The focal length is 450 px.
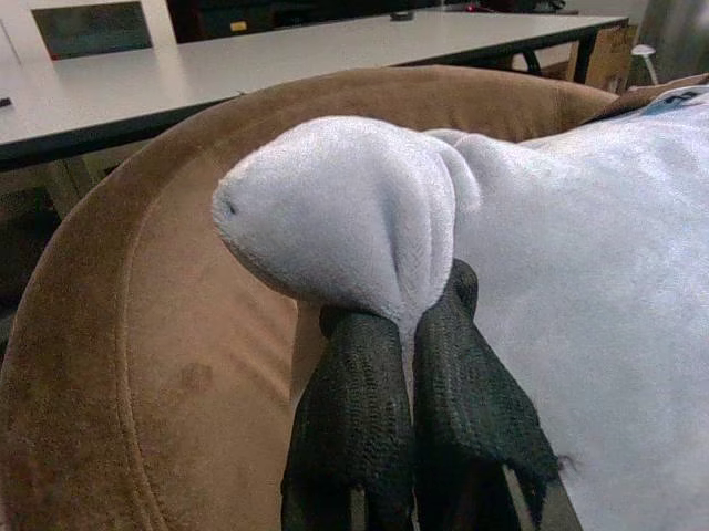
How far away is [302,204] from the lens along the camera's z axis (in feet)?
0.252

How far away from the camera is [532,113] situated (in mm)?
588

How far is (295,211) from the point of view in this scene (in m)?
0.077

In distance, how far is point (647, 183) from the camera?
13.9 centimetres

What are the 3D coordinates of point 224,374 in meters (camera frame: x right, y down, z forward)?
(-0.097, 0.078, 0.320)

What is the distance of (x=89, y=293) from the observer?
308mm

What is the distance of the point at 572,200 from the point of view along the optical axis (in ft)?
0.415

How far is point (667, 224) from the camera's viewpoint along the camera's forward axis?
12.6 centimetres

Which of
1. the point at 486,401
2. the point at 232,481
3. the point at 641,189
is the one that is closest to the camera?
the point at 486,401

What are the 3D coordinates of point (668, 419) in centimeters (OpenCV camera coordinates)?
(6.6, 3.3, 9.6)

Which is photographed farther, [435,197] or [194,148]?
[194,148]

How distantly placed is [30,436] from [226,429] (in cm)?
10.8

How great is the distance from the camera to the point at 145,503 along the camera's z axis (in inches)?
9.79

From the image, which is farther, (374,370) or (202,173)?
(202,173)

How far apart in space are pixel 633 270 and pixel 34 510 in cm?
29.6

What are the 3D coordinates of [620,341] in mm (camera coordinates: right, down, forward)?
(61, 18, 104)

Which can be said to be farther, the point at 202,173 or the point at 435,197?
the point at 202,173

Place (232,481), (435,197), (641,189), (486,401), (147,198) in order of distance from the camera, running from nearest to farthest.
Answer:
(486,401)
(435,197)
(641,189)
(232,481)
(147,198)

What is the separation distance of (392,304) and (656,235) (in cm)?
8.8

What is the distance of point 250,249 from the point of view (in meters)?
0.079

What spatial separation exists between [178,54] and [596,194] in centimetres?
100.9

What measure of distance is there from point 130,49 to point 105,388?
1.066 metres
